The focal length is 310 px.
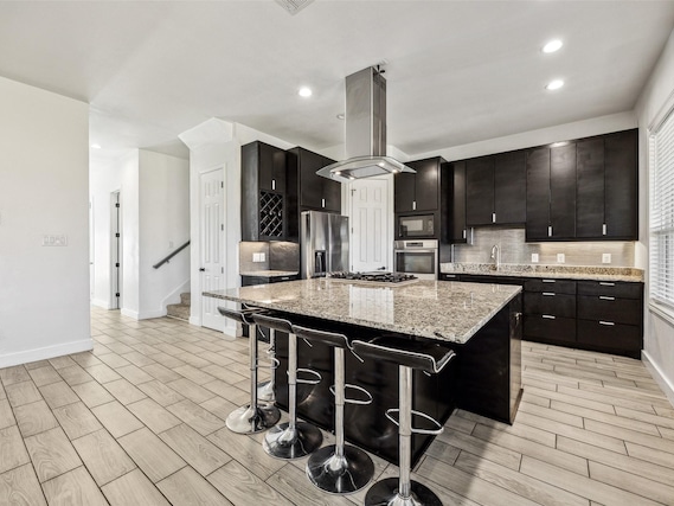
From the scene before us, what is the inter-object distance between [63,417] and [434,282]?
2924mm

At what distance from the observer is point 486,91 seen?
10.8 feet

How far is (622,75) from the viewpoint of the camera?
9.64 feet

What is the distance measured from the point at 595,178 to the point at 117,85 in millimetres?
5482

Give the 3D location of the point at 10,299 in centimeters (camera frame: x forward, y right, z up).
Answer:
(309, -328, -46)

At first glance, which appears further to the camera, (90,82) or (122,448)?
(90,82)

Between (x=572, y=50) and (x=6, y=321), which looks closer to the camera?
(x=572, y=50)

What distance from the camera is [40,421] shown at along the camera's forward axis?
208cm

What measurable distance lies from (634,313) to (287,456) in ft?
12.4

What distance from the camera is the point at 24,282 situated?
3.17 m

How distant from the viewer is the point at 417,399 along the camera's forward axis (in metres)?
1.67

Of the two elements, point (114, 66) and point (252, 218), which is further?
point (252, 218)

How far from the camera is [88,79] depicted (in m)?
3.11

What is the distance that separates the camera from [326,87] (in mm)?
3204

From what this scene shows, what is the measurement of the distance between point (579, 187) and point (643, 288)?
4.38ft

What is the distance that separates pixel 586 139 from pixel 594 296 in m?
1.90

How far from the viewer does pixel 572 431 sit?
1959 mm

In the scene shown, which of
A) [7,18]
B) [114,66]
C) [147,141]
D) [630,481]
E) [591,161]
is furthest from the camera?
[147,141]

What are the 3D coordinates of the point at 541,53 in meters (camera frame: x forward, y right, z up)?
(2.63, 1.75, 1.70)

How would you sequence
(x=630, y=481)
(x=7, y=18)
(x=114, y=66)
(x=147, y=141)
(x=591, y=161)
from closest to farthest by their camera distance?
(x=630, y=481) < (x=7, y=18) < (x=114, y=66) < (x=591, y=161) < (x=147, y=141)

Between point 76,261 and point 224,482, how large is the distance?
3.28 m

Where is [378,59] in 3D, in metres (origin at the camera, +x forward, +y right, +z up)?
(2.72, 0.37, 1.71)

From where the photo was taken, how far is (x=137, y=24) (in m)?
2.35
